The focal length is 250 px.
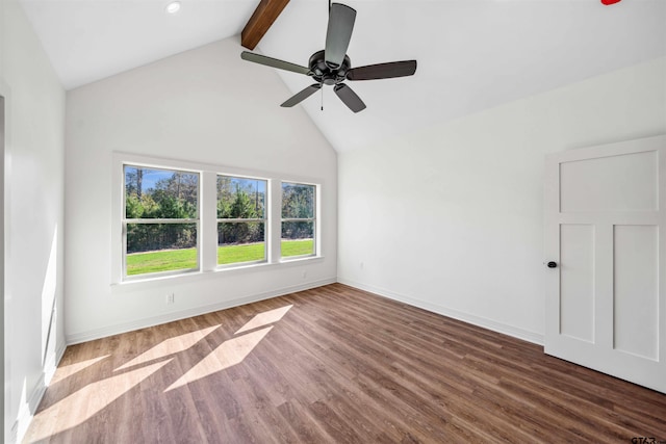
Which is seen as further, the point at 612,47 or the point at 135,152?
the point at 135,152

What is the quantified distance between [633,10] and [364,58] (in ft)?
8.03

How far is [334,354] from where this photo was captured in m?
2.63

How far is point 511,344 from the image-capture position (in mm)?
2836

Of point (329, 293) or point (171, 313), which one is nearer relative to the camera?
point (171, 313)

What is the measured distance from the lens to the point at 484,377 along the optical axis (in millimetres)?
2244

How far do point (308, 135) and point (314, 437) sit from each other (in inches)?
176

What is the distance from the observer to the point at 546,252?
268 centimetres

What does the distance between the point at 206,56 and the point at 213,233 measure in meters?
2.58

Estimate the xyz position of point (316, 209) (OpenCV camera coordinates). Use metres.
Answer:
(-0.33, -0.26, 5.22)

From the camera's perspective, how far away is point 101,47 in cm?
238

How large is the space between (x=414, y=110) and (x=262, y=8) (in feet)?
7.90

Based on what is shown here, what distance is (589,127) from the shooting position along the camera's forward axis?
2518mm

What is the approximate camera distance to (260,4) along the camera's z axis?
3.26 metres

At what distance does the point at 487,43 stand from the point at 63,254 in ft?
16.5

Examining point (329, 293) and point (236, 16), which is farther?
point (329, 293)

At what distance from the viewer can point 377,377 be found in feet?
7.35

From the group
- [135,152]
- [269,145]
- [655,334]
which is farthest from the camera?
[269,145]

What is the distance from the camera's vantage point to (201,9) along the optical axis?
8.93ft

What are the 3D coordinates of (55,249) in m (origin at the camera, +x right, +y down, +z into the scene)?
(-2.67, 0.26, 2.43)

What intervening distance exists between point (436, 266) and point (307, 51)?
369 centimetres

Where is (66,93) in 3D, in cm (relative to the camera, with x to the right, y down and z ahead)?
(-291, -141, 275)

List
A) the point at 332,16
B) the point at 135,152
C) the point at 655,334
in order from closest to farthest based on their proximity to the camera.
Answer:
the point at 332,16 → the point at 655,334 → the point at 135,152
